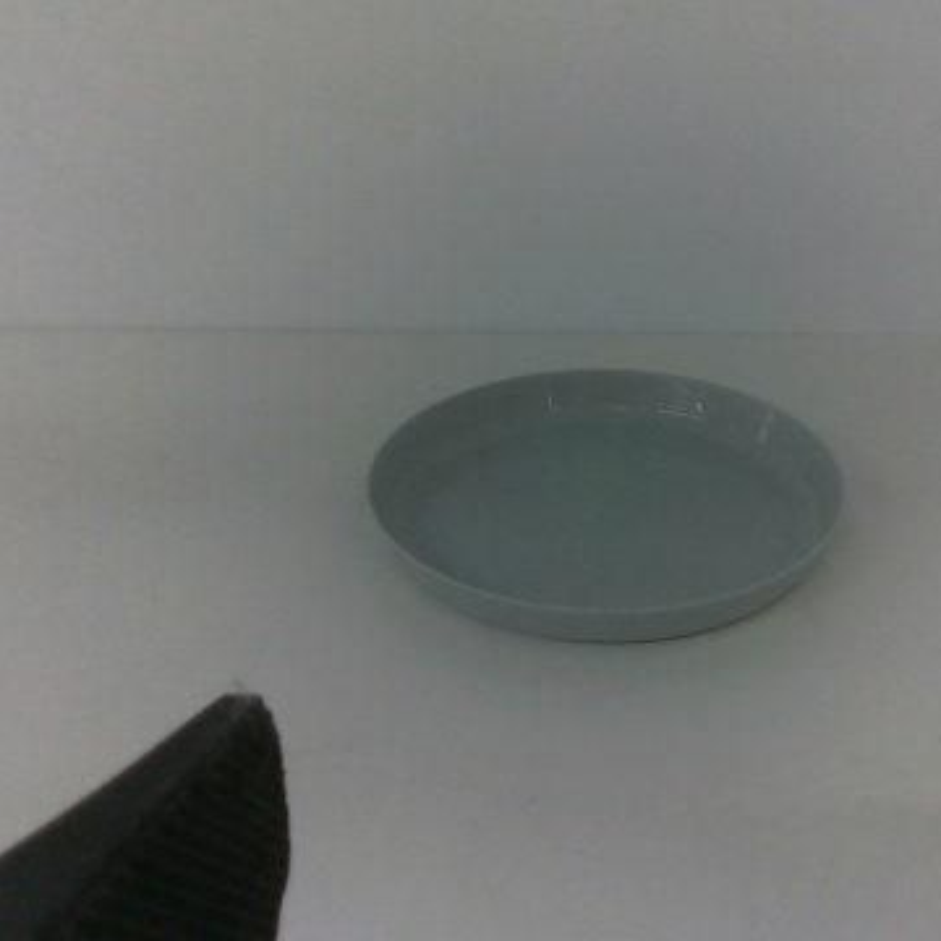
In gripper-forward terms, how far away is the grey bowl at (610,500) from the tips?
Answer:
349 millimetres
